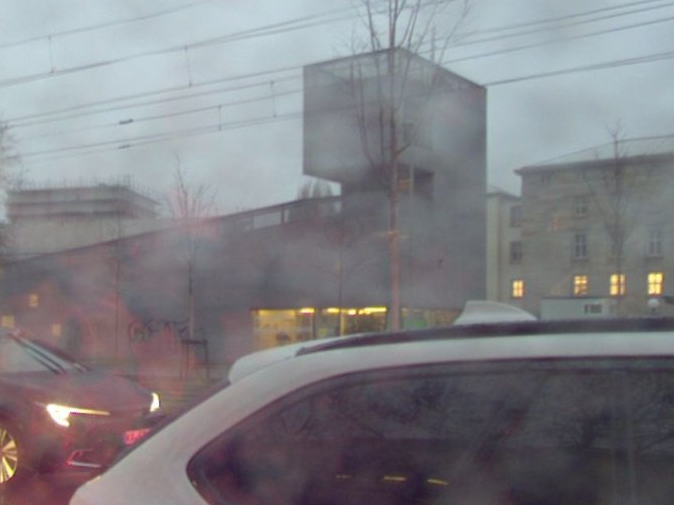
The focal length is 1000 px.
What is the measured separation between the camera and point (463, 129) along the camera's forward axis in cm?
5018

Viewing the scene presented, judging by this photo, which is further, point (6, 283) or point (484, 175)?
point (6, 283)

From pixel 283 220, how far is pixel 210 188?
2103cm

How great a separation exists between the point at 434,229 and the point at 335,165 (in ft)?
17.5

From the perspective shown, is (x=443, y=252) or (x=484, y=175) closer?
(x=443, y=252)

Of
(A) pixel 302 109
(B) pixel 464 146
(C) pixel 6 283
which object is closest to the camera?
(A) pixel 302 109

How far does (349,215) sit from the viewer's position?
4514 centimetres

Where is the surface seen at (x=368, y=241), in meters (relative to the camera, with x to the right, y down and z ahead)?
(1.21, -0.47, 44.70)

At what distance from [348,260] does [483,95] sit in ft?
41.1

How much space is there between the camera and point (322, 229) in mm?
45805

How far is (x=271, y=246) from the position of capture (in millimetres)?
46993

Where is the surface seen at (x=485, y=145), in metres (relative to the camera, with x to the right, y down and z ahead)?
(6.93, -5.04, 52.27)

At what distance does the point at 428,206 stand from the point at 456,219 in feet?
9.64

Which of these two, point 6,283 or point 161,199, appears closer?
point 161,199

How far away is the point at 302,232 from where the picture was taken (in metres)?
46.2

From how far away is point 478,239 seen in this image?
5123 cm

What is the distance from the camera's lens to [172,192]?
25632 mm

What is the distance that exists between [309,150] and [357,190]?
3803 mm

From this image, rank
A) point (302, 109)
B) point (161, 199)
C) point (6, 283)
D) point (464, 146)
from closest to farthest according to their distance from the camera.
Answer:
point (161, 199)
point (302, 109)
point (464, 146)
point (6, 283)

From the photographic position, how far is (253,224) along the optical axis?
4762cm

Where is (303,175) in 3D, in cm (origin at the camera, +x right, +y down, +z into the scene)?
(-160, -338, 4637)

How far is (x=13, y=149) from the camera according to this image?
7554 centimetres

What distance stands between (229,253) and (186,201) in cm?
2232
